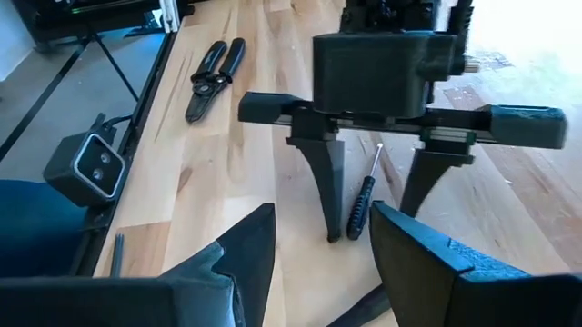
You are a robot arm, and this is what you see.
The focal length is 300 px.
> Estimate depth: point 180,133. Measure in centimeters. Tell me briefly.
Relative to the camera, point 180,133 sits at a depth of 30.6 centimeters.
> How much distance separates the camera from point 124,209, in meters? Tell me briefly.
The z-distance from the camera to point 124,209 is 0.251 meters.
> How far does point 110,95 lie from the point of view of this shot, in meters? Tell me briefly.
Point 110,95 has a depth from the camera of 1.769 meters.
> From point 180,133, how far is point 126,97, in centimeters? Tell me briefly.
The direct distance between point 180,133 and point 126,97 works out to 172.0 centimeters.
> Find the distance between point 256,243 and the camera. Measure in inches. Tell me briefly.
In camera coordinates, point 256,243 has a depth of 3.0 inches.
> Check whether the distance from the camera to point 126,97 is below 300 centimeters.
Yes.
